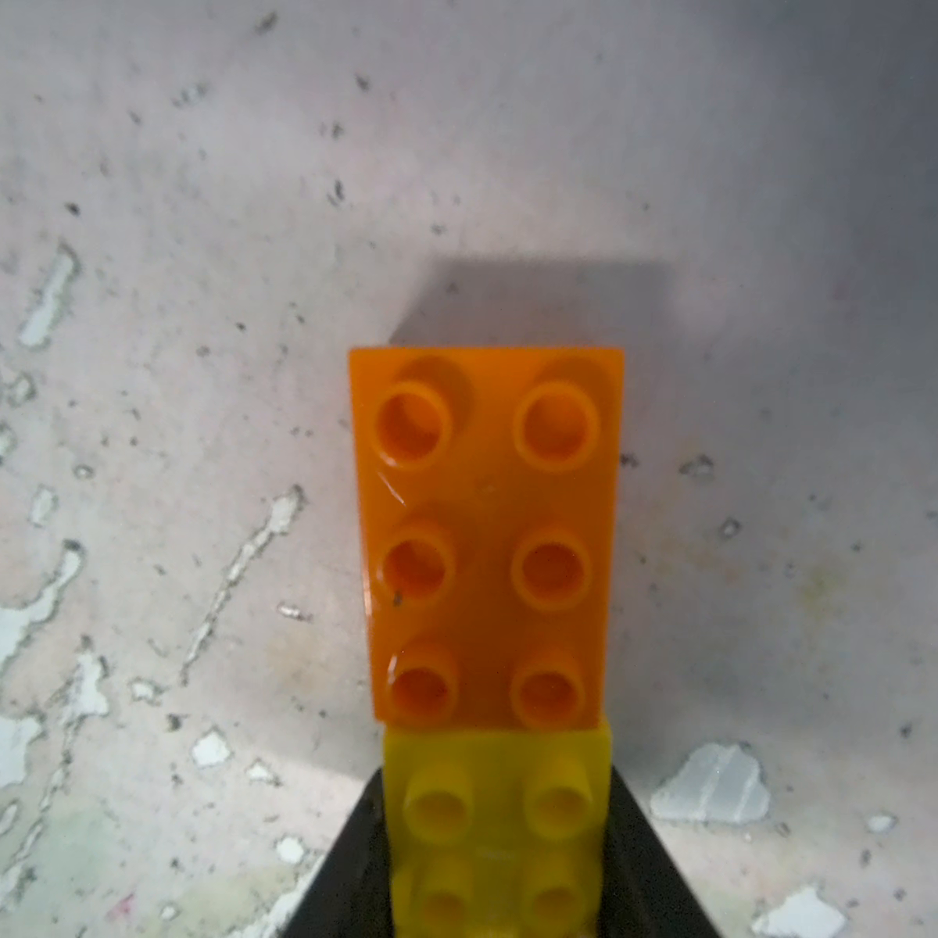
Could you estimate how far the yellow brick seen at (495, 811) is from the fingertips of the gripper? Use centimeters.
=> roughly 2.2 centimeters
